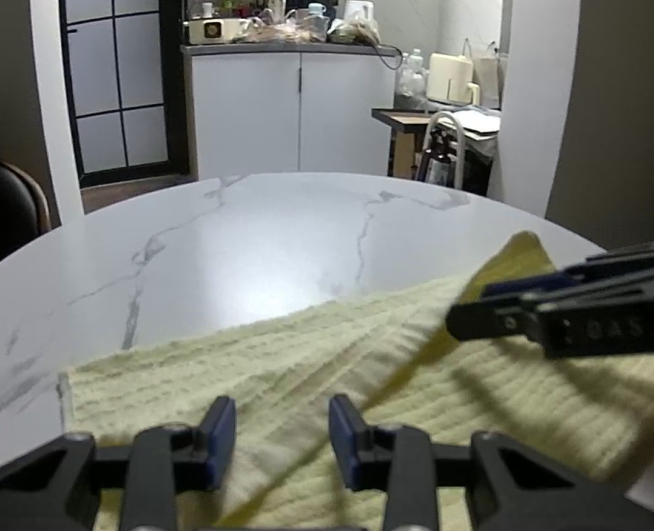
Operator: Camera-to-pale yellow ribbed towel at (x=297, y=376) range? No need to be exact.
Robot: About 188 mm.
Operator: Camera-to-round white marble table at (x=224, y=249) range? No need to be exact.
Robot: About 313 mm.
Operator: Camera-to-pixel (x=583, y=92) range? No need to be exact.
Robot: About 953 mm.
Operator: Camera-to-pixel (x=482, y=351) range? No need to be exact.
Robot: About 219 mm.
Operator: Camera-to-pixel (x=193, y=67) range? No need to be exact.
Robot: About 1704 mm.
Operator: Camera-to-pixel (x=379, y=136) range? No need to be exact.
Robot: About 2174 mm.
